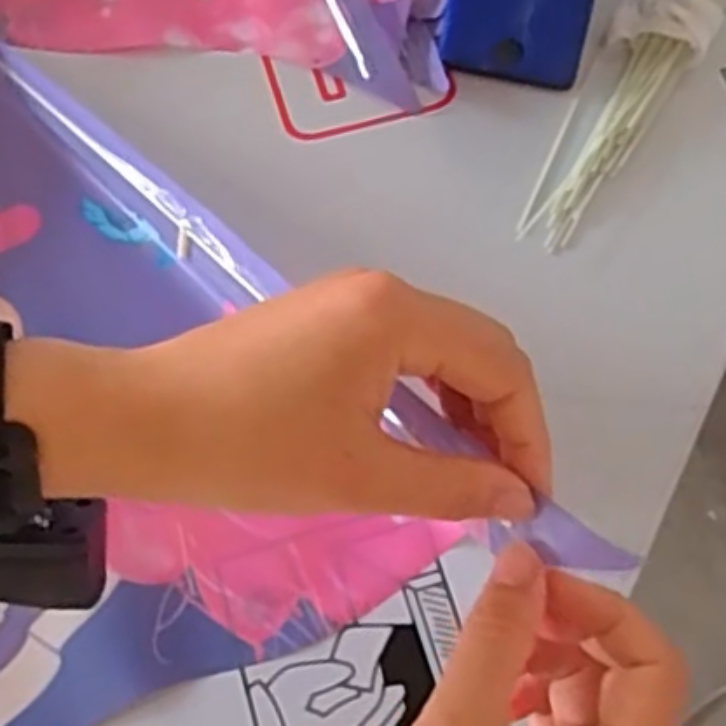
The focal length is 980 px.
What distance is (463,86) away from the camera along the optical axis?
507 millimetres

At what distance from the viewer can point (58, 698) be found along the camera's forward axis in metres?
0.40

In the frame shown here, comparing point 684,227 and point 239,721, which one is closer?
point 239,721

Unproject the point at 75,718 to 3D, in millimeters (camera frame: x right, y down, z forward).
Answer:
(-113, 140, 392)

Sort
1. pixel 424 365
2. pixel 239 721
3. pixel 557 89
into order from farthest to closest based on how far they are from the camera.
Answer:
1. pixel 557 89
2. pixel 239 721
3. pixel 424 365

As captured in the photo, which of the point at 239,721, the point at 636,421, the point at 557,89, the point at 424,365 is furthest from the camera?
the point at 557,89

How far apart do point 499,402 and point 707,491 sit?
0.70 metres

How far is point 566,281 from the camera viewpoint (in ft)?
1.53

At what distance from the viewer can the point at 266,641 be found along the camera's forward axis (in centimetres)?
40.0

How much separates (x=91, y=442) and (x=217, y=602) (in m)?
0.17

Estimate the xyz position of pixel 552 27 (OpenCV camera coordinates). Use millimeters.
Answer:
(91, -161, 467)

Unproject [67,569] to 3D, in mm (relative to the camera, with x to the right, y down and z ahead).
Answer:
(-86, 60, 289)

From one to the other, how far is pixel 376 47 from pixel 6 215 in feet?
0.67

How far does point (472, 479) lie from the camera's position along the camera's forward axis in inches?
10.98

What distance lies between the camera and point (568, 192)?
0.48 metres

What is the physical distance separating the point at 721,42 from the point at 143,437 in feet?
1.33

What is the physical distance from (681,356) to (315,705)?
8.82 inches

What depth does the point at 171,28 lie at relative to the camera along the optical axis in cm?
51.6

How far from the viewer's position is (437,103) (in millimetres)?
504

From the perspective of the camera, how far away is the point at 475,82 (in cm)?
50.8

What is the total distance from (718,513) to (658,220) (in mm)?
505

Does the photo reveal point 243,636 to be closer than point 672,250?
Yes
